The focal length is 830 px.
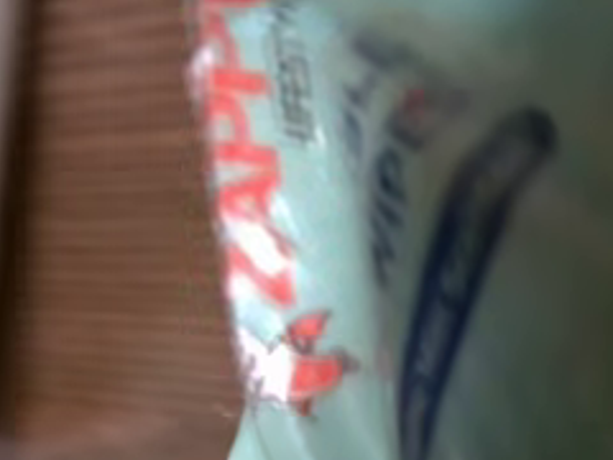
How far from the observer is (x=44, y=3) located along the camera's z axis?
0.460ft

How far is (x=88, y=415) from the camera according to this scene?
171mm

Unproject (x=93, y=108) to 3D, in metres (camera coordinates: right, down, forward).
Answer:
(-0.032, -0.018, 0.141)

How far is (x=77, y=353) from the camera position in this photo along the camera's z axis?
167mm

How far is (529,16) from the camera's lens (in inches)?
3.02

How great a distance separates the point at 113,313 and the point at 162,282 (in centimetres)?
1.6

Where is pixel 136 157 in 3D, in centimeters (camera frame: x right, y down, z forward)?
(-2.5, -1.1, 13.9)

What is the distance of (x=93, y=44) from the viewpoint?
13.7 cm

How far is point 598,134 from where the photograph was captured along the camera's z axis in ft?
0.237

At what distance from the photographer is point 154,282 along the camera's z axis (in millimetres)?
147

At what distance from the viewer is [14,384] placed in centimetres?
18.3

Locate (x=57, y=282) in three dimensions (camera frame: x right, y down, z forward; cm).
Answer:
(-4.3, 1.0, 16.2)

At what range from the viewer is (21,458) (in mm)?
191
